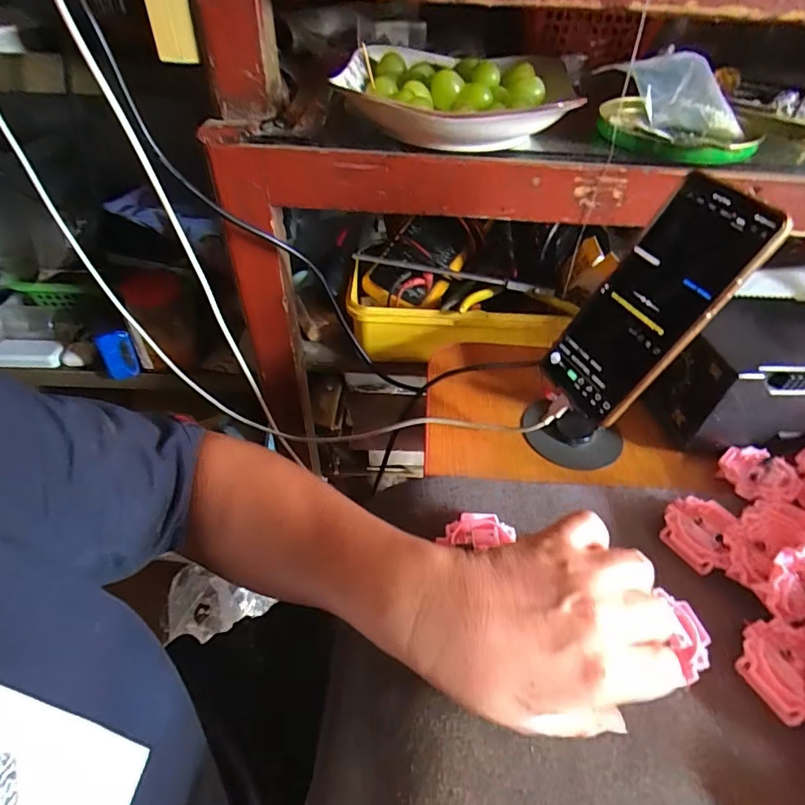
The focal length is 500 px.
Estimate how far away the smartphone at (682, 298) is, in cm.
34.1
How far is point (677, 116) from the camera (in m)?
0.373
